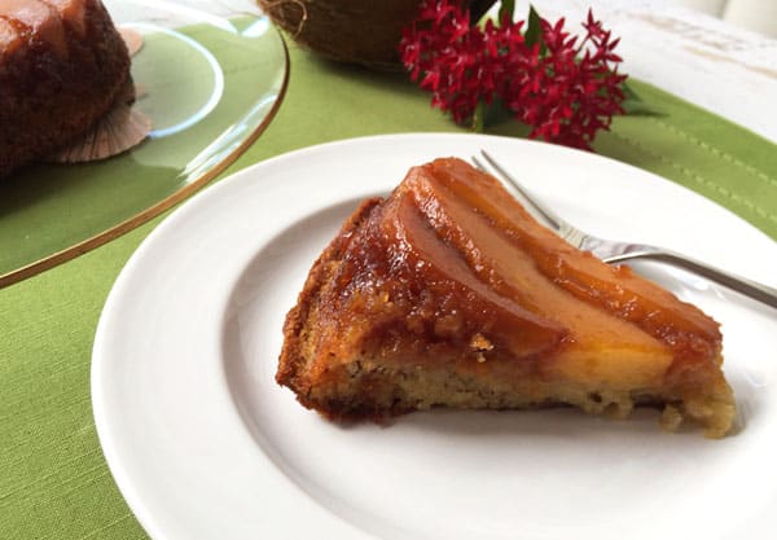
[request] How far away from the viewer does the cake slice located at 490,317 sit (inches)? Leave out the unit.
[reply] 10.6
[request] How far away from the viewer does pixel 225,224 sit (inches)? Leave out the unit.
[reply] 12.4
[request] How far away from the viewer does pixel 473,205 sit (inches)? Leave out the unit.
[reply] 12.1
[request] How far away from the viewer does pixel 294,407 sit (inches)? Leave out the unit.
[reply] 10.9
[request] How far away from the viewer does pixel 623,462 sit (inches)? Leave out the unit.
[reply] 10.5
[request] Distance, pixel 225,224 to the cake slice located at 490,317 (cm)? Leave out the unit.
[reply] 8.8
